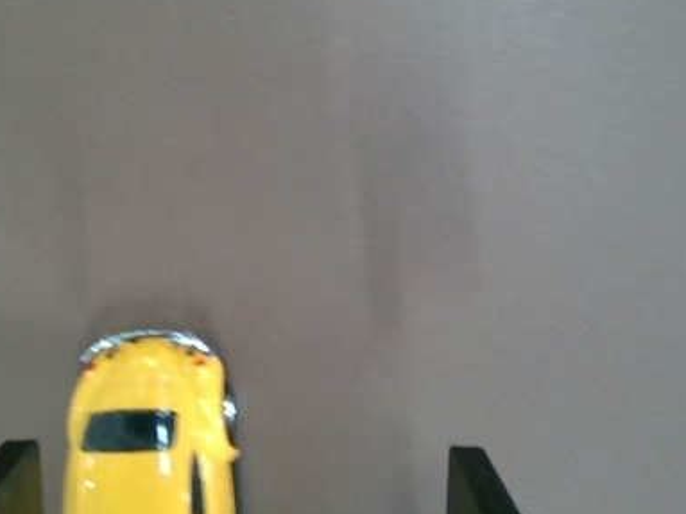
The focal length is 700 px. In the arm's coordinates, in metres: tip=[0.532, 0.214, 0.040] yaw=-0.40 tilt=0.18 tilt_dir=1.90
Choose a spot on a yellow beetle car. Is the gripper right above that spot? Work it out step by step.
Yellow beetle car: pixel (154, 495)
Where the gripper would land: (277, 411)
Offset right in the picture ≈ -0.026 m
Offset up in the picture ≈ -0.012 m
Picture right, in the arm's axes = (cos(yaw), sin(yaw)) = (cos(-0.40), sin(-0.40)) = (0.921, -0.389)
Picture up, in the arm's axes = (-sin(yaw), cos(yaw)) = (0.389, 0.921)
Move = offset right × picture right + offset up × picture up = -0.026 × (0.921, -0.389) + (-0.012) × (0.389, 0.921) = (-0.029, -0.001) m
New position = tip + move = (0.532, 0.214) + (-0.029, -0.001) = (0.503, 0.213) m
Length of the move = √((-0.029)² + (-0.001)²) = 0.029 m
Lined up (within 0.02 m)? 0.029 ≥ 0.02, so no
